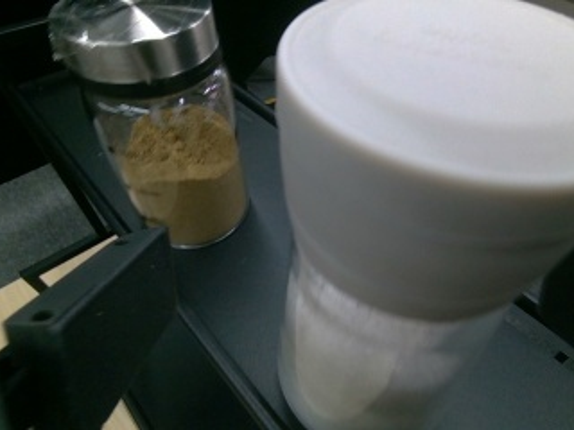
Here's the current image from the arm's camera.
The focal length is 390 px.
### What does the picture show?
A close, slightly blurry view of two jars on a dark surface, one with a white lid and one with a metallic lid holding tan-brown powder.

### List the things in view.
A clear jar with a metallic lid and tan-brown powder, a white-lidded container, a dark surface under them, and a black gripper-like part.

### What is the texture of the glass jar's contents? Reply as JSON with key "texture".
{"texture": "powdery"}

### If I'm looking through this camera, how far away is the point at (176, 153) (cm)?
18.9

